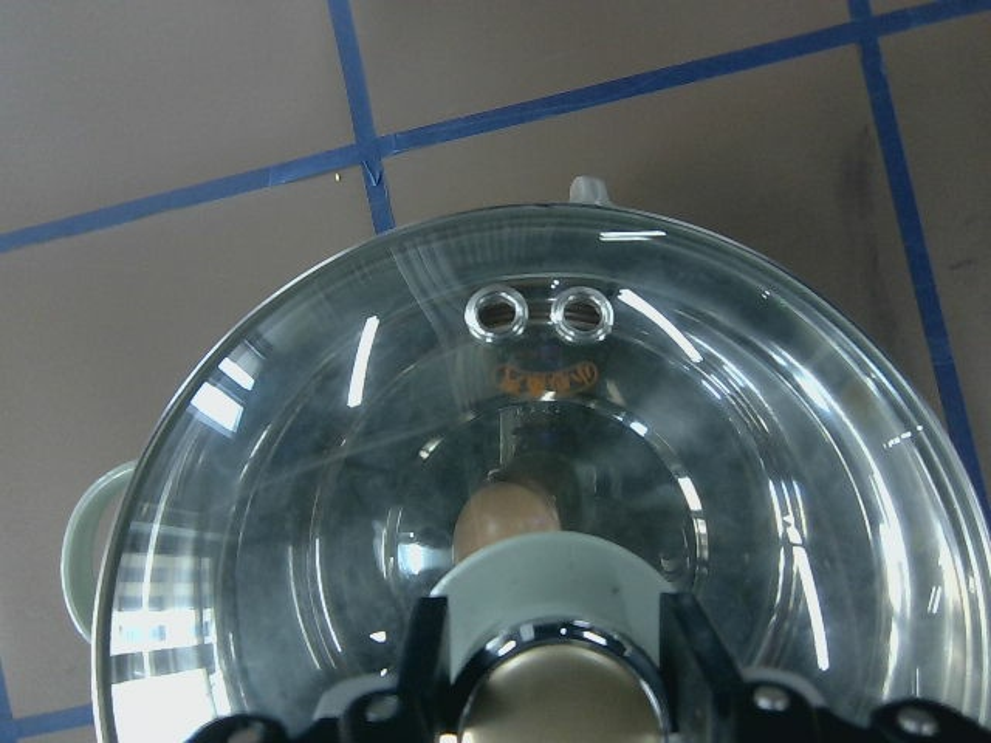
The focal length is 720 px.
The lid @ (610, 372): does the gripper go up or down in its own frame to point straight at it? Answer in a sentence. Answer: In the gripper's frame, pointing straight at the lid @ (610, 372) requires the gripper to move up.
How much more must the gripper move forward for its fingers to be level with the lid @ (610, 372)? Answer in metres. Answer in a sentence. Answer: Projected onto the approach axis, the distance from the fingertips to the lid @ (610, 372) comes to 0.098 metres.
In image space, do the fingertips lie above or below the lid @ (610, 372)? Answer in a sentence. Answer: The fingertips appear below the lid @ (610, 372) in the frame.
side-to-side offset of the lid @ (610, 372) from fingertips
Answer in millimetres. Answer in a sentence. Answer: Relative to the jaws, the side-to-side position of the lid @ (610, 372) is 27 millimetres right.
